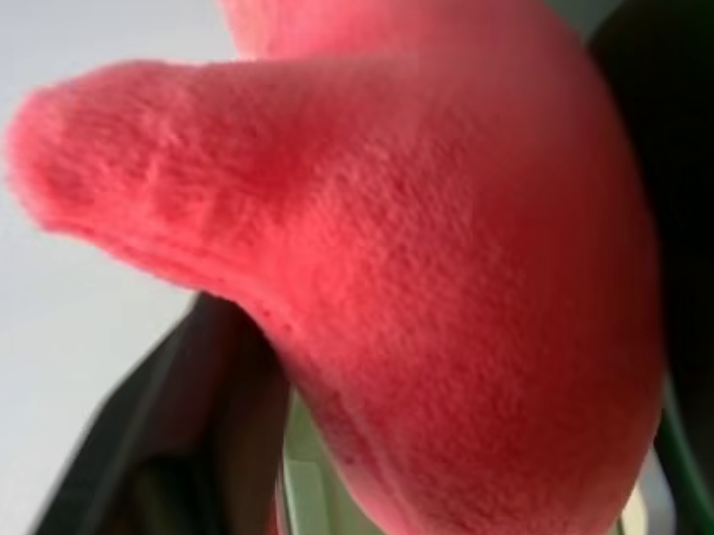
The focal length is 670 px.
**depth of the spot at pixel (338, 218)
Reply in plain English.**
Looks like 6.4 cm.

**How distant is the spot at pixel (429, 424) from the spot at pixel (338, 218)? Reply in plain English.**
Estimated: 2.3 cm.

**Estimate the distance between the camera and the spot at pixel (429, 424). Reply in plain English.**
About 6.8 cm from the camera.

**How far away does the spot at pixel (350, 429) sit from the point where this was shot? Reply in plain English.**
It's 7.2 cm away.

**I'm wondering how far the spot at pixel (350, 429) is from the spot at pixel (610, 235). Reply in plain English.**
Straight line: 3.5 cm.

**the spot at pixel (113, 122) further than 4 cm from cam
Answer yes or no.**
yes

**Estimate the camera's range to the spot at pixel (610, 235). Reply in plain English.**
Looks like 7.0 cm.

